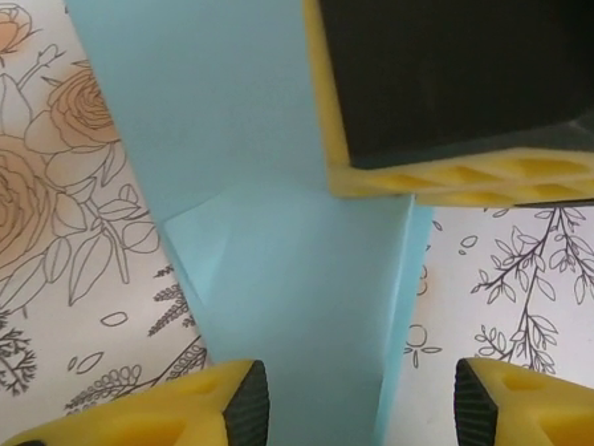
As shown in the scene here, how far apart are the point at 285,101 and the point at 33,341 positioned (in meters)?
0.084

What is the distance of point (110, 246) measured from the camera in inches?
5.18

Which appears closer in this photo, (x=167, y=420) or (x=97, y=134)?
(x=167, y=420)

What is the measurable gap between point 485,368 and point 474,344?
0.158ft

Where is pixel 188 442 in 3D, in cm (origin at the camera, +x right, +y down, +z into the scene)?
(-1.3, 2.7, 6.7)

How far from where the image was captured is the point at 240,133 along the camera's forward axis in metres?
0.142

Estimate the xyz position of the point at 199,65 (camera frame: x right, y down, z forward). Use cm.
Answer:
(-2.8, -4.5, 15.0)

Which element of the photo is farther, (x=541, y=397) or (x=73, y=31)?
(x=73, y=31)

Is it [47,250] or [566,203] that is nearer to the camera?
[566,203]

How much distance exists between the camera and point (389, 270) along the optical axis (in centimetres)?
12.9

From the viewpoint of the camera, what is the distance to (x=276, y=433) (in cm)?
11.7

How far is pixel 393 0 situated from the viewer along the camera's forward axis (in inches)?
2.46

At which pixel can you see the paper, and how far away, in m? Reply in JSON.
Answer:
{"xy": [216, 72], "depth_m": 0.149}

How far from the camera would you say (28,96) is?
0.147 metres

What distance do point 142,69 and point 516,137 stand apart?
0.127 metres

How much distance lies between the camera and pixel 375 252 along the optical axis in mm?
130

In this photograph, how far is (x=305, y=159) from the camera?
0.138 meters

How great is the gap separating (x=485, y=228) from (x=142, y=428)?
0.102 m
